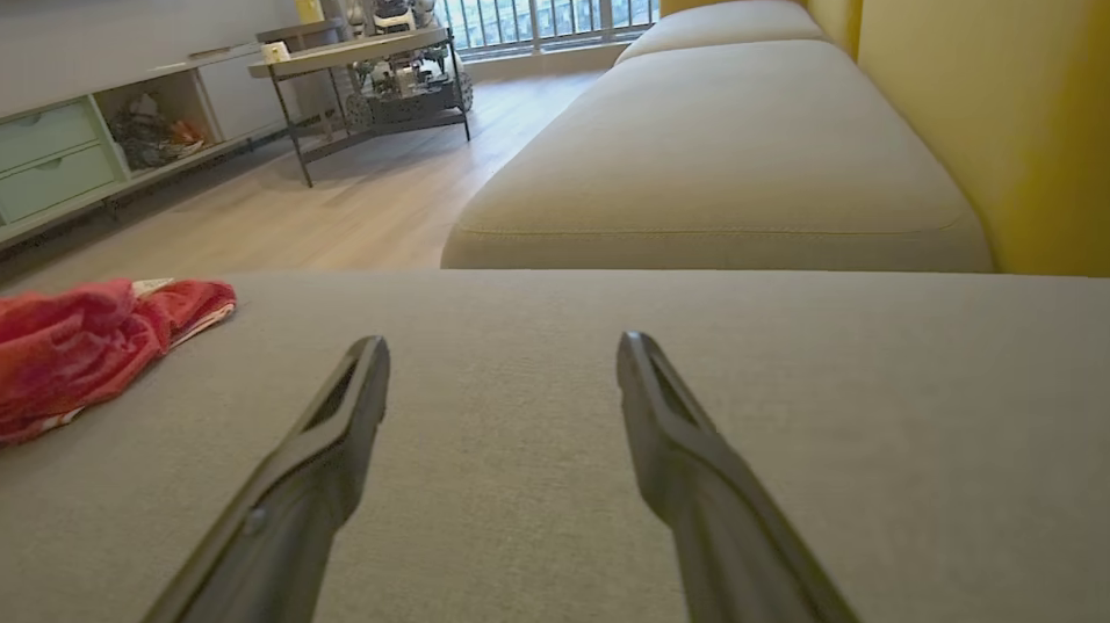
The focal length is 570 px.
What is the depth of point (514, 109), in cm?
292.4
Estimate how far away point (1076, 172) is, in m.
0.428
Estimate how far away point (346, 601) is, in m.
0.220
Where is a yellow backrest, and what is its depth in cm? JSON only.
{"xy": [1047, 28], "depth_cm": 45.7}
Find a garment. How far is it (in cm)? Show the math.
Position in the image: (31, 356)
Edges: (3, 298), (55, 426)
Size in pixels = √((55 − 3)² + (426 − 298)²) = 138 px
True size ≈ 8.7 cm
Distance from the camera = focal length × true size ÷ size in pixels = 570 × 8.7 ÷ 138 = 35.9 cm
